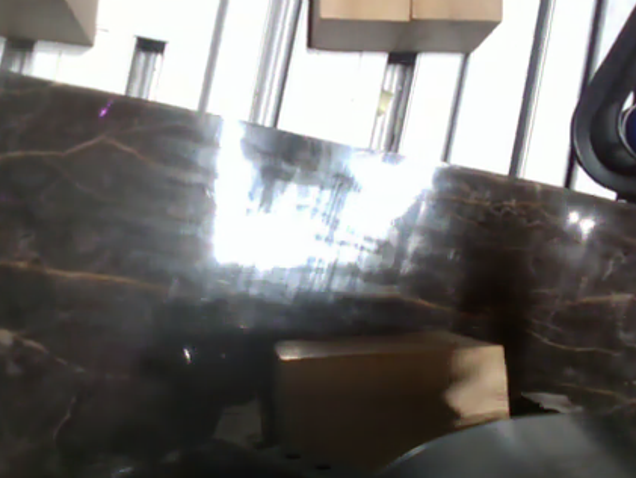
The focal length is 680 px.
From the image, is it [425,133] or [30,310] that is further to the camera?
[425,133]

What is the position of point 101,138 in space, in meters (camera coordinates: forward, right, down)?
(0.244, -0.078, -0.037)

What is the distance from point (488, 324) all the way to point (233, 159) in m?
0.114

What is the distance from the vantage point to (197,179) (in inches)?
9.80

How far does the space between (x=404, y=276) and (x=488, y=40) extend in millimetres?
95

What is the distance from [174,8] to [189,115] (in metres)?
0.040

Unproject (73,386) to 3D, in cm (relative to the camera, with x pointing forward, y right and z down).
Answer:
(24.2, -8.9, 5.4)

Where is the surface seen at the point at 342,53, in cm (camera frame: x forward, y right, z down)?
(26.0, 0.9, -6.9)

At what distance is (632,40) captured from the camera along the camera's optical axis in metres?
0.266

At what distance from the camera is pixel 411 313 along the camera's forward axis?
10.19 inches

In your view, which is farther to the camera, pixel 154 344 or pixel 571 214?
pixel 571 214

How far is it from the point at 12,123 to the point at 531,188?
7.58 inches

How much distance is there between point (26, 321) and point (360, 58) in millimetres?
157

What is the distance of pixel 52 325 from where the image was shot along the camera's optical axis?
24.2cm

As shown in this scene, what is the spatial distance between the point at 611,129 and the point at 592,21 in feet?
0.144

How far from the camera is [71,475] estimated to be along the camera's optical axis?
242 mm

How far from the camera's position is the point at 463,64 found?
0.871 feet

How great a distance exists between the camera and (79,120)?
24.3cm

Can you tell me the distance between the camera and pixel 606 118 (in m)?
0.262

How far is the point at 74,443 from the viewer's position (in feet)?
0.795
